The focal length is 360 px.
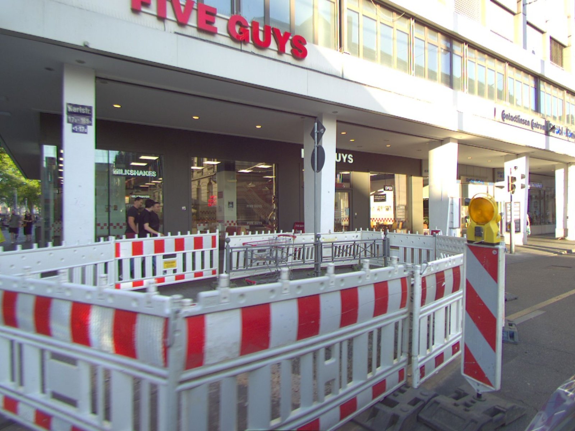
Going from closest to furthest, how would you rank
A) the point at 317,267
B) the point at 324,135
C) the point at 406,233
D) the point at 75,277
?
the point at 75,277
the point at 317,267
the point at 406,233
the point at 324,135

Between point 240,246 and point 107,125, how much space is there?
5.95 m

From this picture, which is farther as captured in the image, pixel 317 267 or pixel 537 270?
pixel 537 270

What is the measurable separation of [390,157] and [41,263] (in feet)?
47.8

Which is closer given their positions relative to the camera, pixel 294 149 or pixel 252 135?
pixel 252 135

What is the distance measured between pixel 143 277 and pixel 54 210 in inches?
832

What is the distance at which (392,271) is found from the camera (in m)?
9.21

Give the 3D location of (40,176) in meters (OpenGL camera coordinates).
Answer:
(-6.37, 0.96, -9.09)

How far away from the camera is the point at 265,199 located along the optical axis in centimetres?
2377

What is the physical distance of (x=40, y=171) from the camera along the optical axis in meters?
9.02

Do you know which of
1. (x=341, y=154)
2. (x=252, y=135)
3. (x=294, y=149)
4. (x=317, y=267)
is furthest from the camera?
(x=341, y=154)

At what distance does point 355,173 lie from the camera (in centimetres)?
1533

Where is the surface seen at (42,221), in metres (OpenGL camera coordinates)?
(-6.33, -0.14, -9.15)

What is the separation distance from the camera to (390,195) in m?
19.3

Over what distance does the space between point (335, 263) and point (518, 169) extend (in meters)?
9.03

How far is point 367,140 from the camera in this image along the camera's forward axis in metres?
13.5

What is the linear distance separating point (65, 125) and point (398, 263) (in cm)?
794

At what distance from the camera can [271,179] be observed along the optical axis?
48.8 ft

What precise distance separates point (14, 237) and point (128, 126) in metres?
13.1

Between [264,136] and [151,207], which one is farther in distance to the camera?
[264,136]

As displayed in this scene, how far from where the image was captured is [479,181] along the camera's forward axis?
20458mm

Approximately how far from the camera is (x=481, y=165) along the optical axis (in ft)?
69.0

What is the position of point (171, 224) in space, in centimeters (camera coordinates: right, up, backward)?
(-357, -27, -1094)
